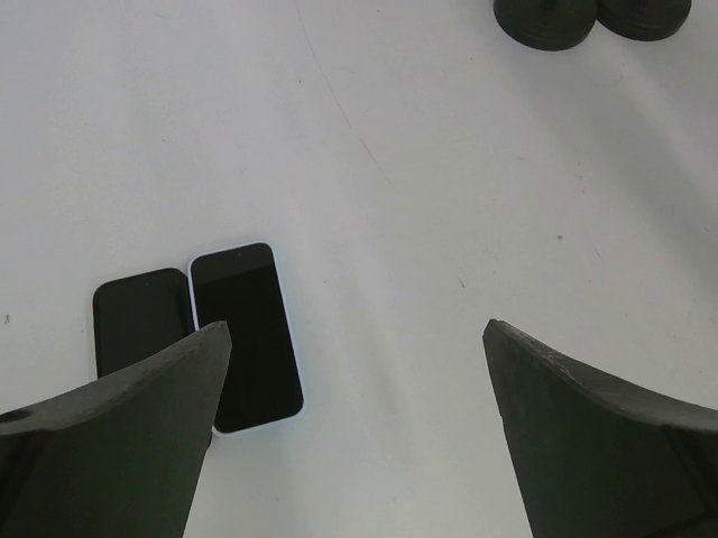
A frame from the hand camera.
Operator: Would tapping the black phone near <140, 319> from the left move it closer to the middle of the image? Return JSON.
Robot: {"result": "yes"}
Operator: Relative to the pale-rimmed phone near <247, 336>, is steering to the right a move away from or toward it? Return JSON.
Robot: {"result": "away from"}
